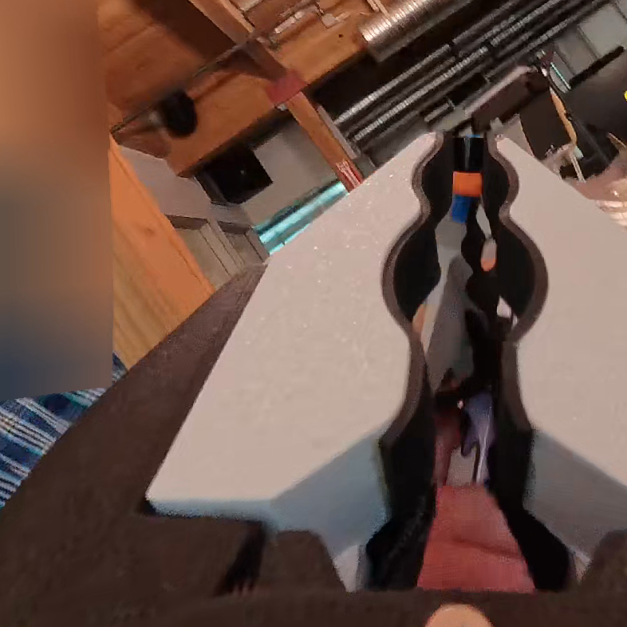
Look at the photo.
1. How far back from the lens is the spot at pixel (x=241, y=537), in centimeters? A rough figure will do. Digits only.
7
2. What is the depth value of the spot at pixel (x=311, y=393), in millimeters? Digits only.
79
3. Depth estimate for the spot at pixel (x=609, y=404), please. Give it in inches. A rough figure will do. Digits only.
3
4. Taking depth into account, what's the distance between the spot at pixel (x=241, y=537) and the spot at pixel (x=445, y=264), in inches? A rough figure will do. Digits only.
6
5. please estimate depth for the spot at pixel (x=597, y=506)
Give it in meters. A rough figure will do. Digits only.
0.07
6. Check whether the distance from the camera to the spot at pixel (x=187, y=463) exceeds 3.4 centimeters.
Yep
